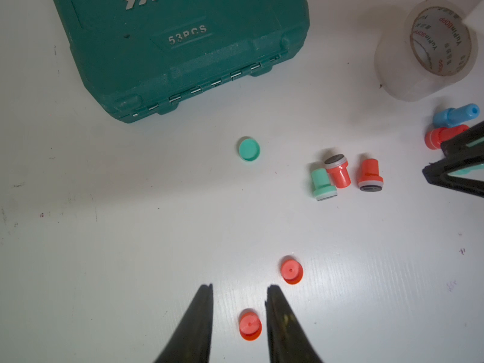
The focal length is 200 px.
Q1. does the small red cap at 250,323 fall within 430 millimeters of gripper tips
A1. yep

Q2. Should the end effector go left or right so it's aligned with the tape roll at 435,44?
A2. right

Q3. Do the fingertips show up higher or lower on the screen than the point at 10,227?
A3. lower

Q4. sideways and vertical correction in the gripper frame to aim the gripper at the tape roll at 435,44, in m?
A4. 0.263 meters to the right; 0.119 meters up

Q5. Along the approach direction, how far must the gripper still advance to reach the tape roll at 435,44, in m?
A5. 0.258 meters

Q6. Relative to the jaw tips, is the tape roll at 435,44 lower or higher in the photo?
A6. higher

